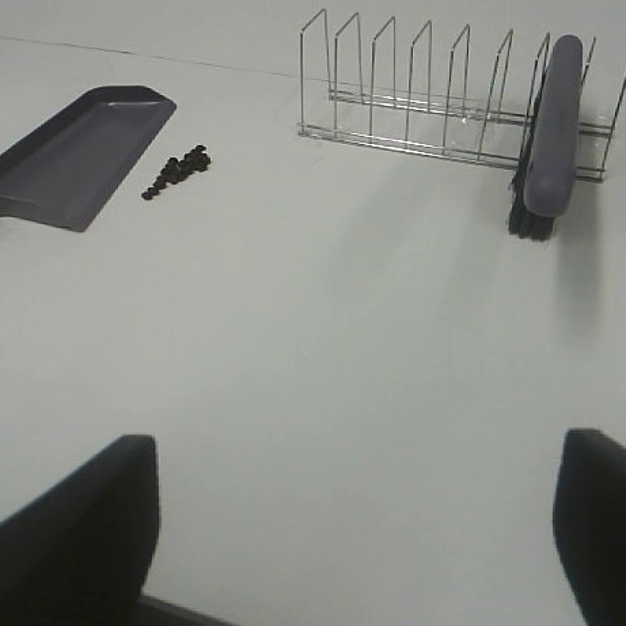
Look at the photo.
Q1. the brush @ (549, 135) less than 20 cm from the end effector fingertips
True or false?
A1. False

